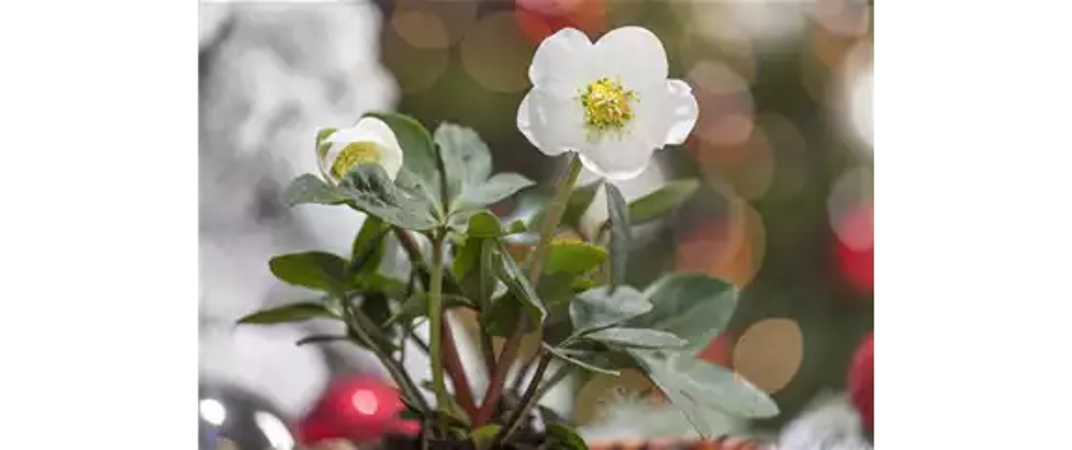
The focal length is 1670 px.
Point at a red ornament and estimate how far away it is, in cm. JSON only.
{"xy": [355, 413], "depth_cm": 85.2}
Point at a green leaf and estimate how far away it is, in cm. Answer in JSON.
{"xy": [703, 385], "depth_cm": 69.3}
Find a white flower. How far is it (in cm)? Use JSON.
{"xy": [606, 101], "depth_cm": 65.5}
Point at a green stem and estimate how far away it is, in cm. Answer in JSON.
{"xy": [535, 282], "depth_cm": 68.6}
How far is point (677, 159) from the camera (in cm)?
88.3
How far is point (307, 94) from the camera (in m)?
0.856
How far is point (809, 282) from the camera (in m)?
0.897
